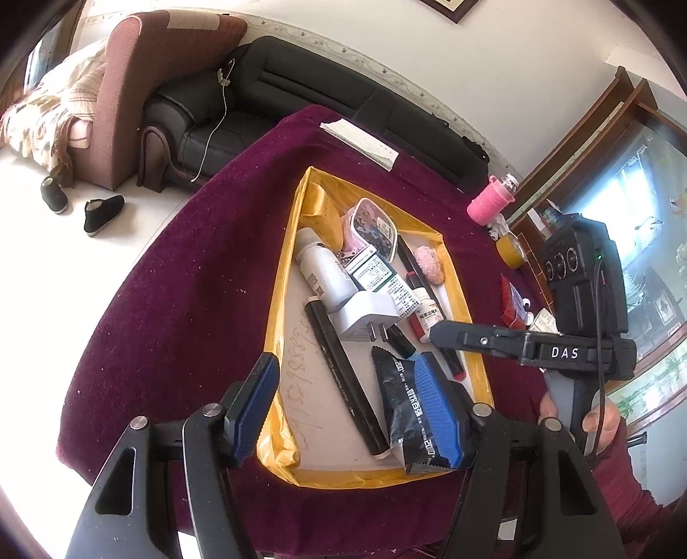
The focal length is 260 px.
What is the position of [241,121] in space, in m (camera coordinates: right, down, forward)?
(-0.501, -0.824, 1.013)

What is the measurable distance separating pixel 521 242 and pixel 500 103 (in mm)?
986

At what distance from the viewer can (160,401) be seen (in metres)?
0.121

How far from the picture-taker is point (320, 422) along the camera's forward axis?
0.172 meters

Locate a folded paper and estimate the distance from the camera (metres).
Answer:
(361, 140), 0.552 metres

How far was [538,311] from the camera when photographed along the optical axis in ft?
1.979

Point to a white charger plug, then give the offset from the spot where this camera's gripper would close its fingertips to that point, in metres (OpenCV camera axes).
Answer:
(369, 316), offset (0.020, -0.015, 0.070)

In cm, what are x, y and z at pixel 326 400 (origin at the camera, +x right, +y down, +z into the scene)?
(-1.3, 8.1, 18.5)

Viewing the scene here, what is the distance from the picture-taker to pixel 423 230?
0.368 metres

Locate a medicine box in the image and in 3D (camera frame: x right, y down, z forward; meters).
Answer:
[382, 280], at (0.035, -0.010, 0.241)

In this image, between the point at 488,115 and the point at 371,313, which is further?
the point at 488,115

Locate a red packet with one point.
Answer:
(513, 301)

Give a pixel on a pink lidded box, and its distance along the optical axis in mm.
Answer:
[369, 228], 289 mm

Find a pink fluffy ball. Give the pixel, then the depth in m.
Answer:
[430,262], 0.329 m

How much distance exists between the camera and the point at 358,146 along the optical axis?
0.517m

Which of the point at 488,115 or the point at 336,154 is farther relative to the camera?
the point at 488,115

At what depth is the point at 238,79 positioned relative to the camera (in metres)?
0.996

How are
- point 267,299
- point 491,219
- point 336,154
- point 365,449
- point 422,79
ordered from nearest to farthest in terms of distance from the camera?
point 365,449
point 267,299
point 336,154
point 491,219
point 422,79

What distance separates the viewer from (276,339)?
0.150 m

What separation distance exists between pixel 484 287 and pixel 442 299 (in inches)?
7.51

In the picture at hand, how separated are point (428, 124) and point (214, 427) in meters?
1.713

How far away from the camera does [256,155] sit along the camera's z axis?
30.4 centimetres
